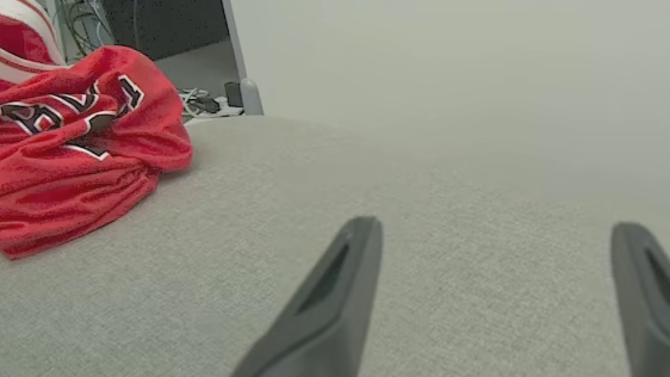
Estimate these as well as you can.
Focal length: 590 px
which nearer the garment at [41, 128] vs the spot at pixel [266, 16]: the garment at [41, 128]
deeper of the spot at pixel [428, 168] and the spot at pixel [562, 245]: the spot at pixel [428, 168]
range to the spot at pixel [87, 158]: 45.6 centimetres
